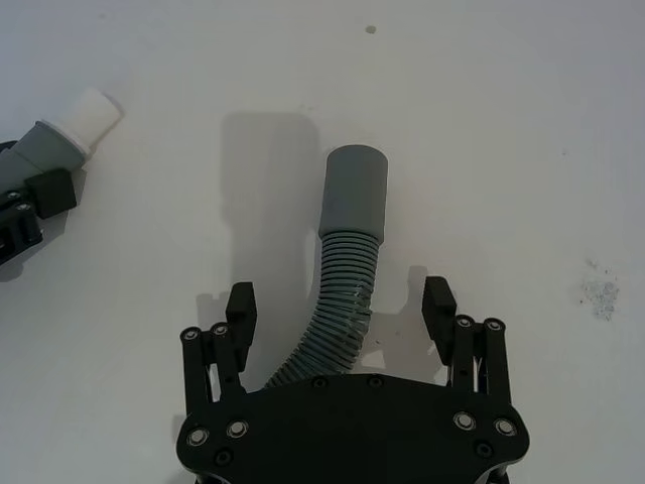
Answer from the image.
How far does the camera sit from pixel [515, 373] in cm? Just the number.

18.0

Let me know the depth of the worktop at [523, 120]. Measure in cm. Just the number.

21.0

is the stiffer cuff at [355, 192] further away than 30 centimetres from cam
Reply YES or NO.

NO

